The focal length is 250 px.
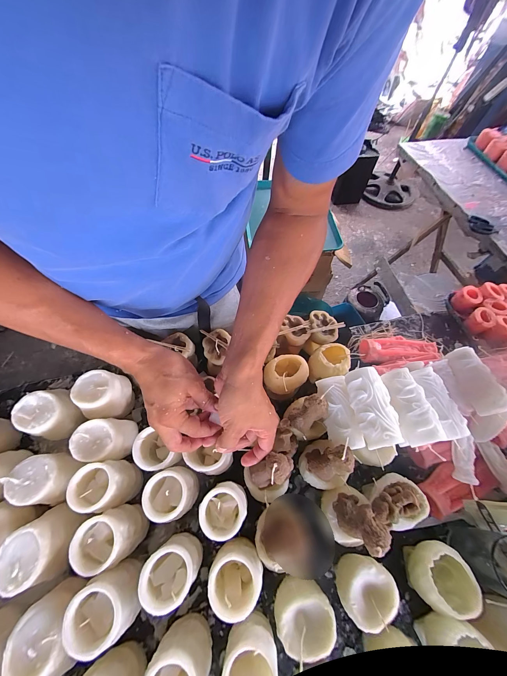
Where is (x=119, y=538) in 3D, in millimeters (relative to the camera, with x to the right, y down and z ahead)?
(-169, 253, 314)

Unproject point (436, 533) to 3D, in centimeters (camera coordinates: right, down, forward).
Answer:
(30.6, 32.7, 41.7)

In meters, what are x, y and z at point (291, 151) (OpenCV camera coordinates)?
(0.036, -0.176, 0.235)

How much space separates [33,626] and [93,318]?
0.346 m

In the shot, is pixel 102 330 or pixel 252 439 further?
pixel 252 439

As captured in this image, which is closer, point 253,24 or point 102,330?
point 253,24

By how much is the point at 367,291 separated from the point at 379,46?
1273 mm

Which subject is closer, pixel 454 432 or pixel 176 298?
pixel 176 298

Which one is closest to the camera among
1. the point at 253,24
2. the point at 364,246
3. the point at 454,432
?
the point at 253,24

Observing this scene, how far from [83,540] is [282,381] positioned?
13.42 inches

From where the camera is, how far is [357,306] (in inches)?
49.60

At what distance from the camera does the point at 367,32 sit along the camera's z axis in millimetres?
153

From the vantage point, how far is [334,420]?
0.380m

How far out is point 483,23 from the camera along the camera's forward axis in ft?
4.017

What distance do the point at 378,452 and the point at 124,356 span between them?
1.331ft

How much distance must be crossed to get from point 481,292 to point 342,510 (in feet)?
1.921

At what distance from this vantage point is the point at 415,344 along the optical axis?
541mm

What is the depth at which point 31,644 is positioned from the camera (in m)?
0.268

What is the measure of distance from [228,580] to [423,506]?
0.956 feet

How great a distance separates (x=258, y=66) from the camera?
0.144 m

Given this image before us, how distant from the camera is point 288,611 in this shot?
31.6 cm

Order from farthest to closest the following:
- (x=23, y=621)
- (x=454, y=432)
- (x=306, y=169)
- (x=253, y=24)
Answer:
(x=454, y=432) > (x=23, y=621) > (x=306, y=169) > (x=253, y=24)

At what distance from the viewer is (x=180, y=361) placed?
0.319m
